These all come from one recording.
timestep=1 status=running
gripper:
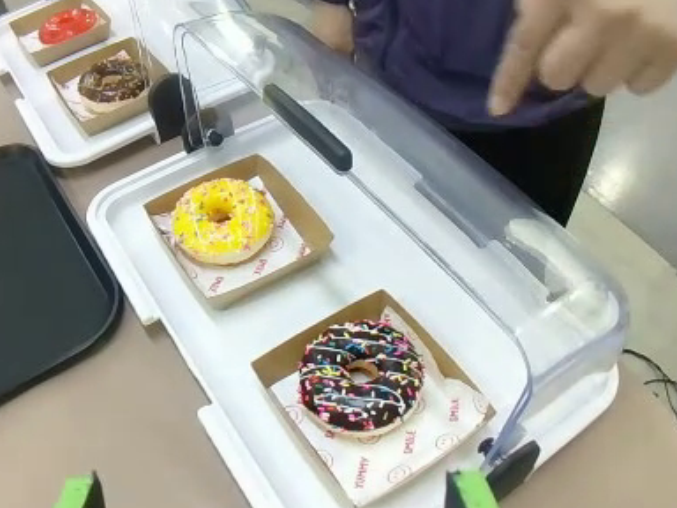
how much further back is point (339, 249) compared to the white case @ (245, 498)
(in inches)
6.0 inches
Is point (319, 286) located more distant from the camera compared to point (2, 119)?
no
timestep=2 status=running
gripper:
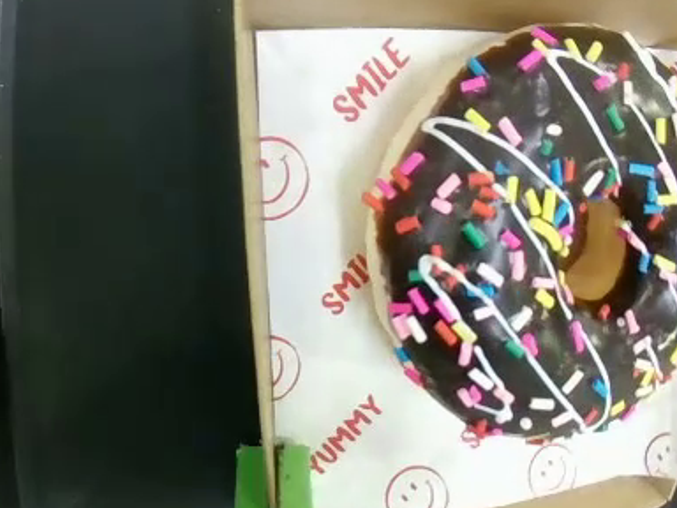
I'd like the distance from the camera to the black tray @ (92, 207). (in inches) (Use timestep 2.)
5.1 inches
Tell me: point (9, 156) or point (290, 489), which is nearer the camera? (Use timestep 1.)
point (290, 489)
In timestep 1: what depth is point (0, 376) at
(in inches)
19.7 inches
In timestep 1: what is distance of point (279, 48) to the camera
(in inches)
21.0 inches
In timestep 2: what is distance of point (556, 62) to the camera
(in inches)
4.3 inches
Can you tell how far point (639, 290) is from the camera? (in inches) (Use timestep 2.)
5.3 inches
